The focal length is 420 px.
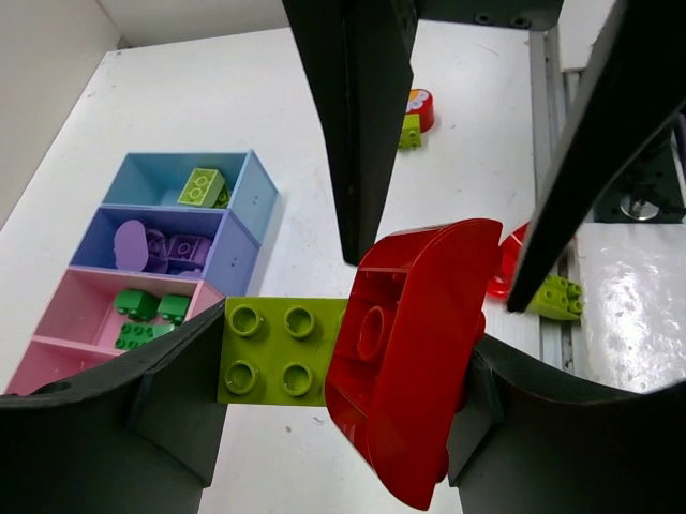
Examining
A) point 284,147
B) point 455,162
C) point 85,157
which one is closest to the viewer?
point 455,162

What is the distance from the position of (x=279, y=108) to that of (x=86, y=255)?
0.981 ft

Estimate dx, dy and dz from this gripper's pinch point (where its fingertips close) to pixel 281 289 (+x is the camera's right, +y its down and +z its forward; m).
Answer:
(-0.061, 0.011, 0.285)

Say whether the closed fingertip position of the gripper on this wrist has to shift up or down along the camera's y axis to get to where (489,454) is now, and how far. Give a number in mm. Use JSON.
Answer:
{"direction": "down", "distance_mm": 21}

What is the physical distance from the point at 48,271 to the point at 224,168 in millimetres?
275

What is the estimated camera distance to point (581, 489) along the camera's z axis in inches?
2.16

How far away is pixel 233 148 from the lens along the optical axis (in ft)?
1.801

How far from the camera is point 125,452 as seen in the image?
7.3 cm

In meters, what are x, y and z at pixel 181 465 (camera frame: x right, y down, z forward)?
(-0.038, 0.047, 0.097)

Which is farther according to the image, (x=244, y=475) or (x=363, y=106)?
(x=244, y=475)

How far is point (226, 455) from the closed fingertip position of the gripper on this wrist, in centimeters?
28.9

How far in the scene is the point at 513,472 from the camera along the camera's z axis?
0.069 meters

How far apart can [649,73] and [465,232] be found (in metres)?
0.040

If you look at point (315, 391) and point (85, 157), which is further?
point (85, 157)

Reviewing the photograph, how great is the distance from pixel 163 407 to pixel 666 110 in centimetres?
10.9

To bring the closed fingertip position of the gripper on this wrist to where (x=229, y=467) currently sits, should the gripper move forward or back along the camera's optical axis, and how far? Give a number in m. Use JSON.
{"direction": "forward", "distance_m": 0.216}

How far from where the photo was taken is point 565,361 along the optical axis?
34.8cm

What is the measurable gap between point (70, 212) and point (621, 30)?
656mm

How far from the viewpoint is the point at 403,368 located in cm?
8.5

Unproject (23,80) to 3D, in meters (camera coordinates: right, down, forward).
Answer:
(-0.472, -0.266, 0.607)

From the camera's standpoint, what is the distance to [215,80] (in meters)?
0.626

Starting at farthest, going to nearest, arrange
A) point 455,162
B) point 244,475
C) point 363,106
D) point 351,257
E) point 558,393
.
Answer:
point 455,162, point 244,475, point 351,257, point 363,106, point 558,393

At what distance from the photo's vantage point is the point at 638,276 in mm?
352

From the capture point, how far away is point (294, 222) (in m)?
0.470

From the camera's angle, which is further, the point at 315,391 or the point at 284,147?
the point at 284,147

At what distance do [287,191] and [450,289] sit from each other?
0.425 m

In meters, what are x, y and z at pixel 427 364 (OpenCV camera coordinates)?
(0.017, 0.021, 0.086)
